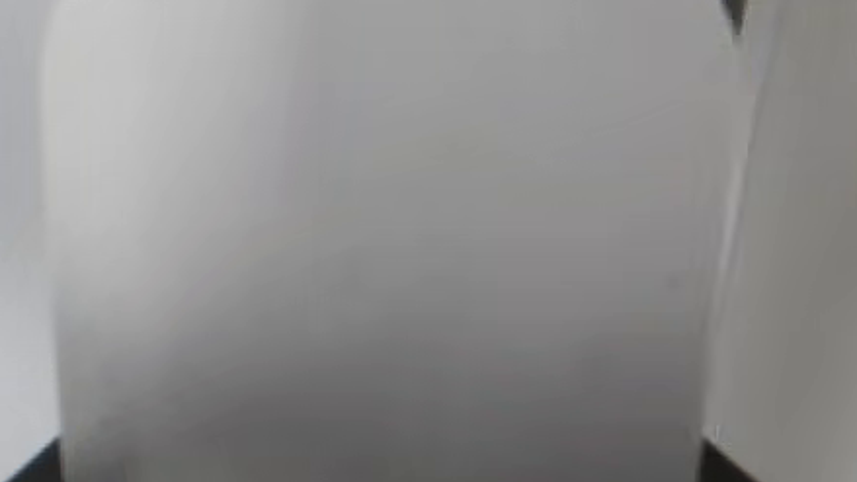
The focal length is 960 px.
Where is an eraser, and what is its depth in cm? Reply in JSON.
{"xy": [385, 221], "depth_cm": 8.4}
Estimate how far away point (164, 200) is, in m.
0.084
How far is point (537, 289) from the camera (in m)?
0.085
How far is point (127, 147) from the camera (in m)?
0.083
